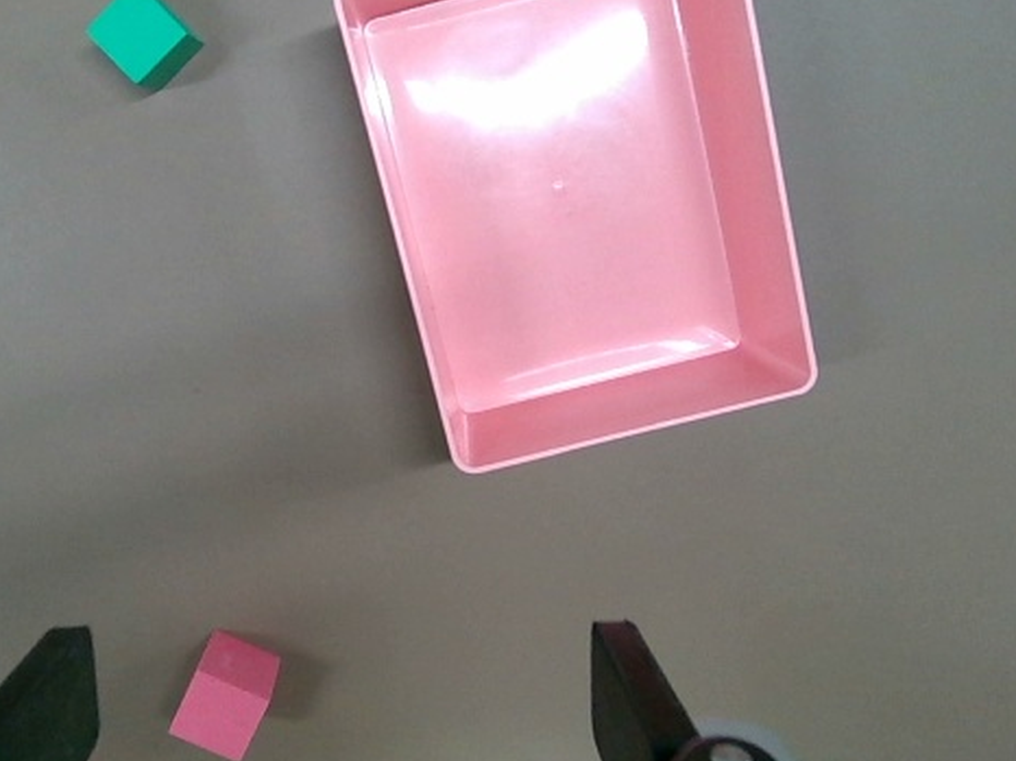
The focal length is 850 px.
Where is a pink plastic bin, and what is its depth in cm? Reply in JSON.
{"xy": [561, 86], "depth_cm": 60.0}
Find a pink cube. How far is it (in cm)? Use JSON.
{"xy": [227, 696], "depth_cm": 63.6}
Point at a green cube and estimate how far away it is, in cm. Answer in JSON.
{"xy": [140, 31], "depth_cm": 55.7}
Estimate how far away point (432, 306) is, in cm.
63.1
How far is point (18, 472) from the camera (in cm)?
66.5
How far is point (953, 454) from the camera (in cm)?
64.8
